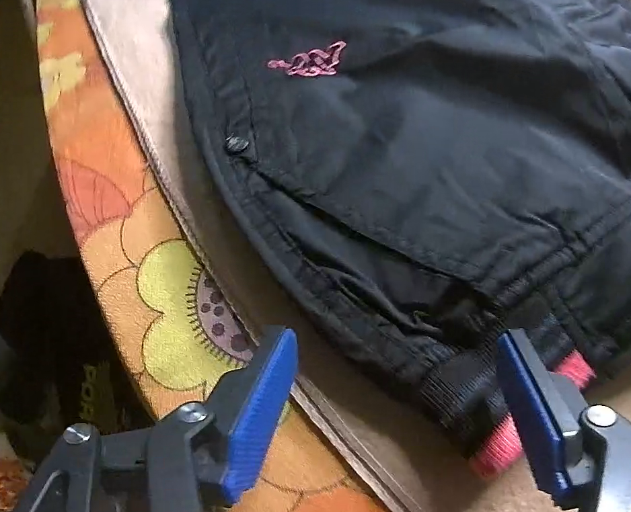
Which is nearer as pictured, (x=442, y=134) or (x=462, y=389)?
(x=462, y=389)

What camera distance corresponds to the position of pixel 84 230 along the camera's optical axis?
17.4 cm

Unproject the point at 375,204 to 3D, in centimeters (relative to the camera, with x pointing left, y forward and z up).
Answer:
(-2.4, 16.5, 2.1)

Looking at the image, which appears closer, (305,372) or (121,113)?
(305,372)

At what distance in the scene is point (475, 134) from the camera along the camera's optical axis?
180 mm

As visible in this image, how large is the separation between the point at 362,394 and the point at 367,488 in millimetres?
35

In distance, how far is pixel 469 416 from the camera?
12.2 cm

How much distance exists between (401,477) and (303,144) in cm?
14.2

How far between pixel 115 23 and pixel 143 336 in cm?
23.6

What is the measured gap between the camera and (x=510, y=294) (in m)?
0.137

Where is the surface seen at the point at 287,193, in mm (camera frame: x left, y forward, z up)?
(12, 170, 26)

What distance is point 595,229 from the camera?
0.485 ft

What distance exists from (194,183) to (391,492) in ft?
0.485

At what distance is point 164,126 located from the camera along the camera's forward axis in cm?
19.4

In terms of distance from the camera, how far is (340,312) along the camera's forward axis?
0.147m

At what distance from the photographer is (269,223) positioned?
0.165 m

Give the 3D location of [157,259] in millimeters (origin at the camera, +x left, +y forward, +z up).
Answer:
(67, 167, -2)

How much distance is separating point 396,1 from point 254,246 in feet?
0.573

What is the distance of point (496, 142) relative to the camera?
177 millimetres

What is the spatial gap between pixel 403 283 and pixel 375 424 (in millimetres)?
53

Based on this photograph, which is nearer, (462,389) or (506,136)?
(462,389)
